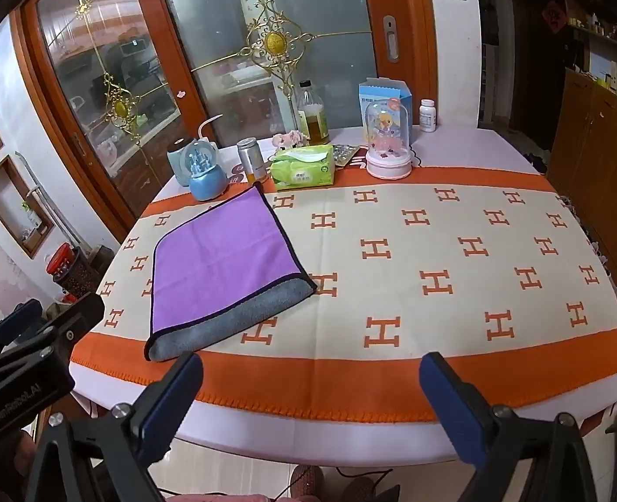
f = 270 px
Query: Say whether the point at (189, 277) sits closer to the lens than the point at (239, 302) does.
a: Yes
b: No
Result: b: No
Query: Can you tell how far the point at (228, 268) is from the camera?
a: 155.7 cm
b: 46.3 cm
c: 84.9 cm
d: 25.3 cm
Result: b: 46.3 cm
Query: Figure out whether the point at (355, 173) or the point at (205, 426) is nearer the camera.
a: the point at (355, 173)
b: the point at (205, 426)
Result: b: the point at (205, 426)
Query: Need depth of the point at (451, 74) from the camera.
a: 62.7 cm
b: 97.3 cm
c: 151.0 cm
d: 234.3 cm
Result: a: 62.7 cm
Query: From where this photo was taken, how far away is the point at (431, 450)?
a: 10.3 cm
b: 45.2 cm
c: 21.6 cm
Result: c: 21.6 cm
